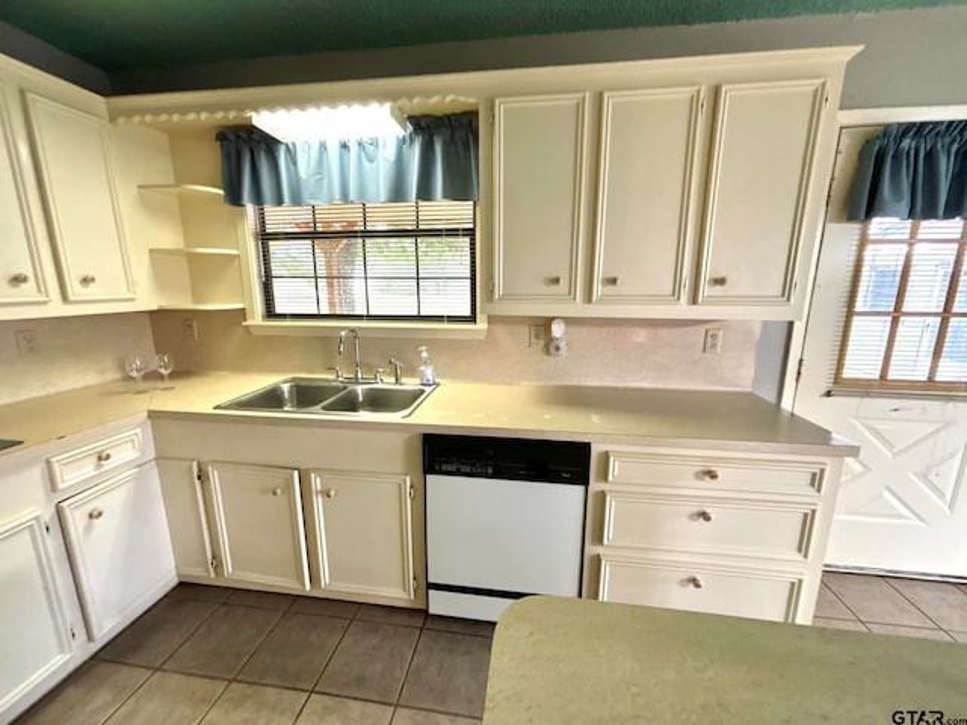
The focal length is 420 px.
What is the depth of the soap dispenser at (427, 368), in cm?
217.6
